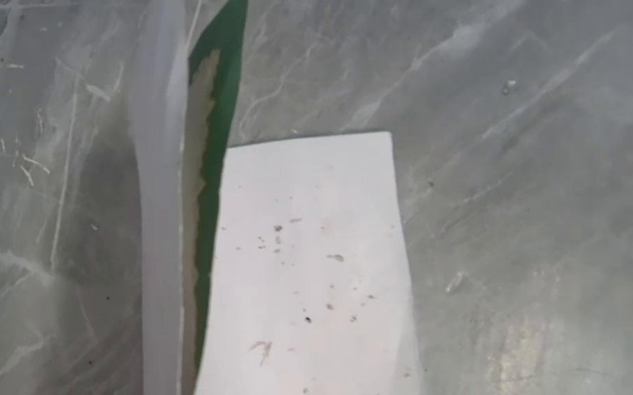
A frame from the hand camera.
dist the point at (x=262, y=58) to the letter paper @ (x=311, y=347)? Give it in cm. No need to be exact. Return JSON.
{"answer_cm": 10}
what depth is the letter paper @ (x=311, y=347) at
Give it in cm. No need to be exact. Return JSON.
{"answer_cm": 15}
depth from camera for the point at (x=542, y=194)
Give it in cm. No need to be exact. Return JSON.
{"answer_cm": 17}
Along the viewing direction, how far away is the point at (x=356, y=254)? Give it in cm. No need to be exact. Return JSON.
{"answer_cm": 16}
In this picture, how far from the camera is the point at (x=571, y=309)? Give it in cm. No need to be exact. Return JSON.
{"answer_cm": 17}
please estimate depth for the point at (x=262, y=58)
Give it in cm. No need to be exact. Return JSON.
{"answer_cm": 18}
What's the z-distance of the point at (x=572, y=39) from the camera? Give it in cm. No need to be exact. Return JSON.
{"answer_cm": 19}
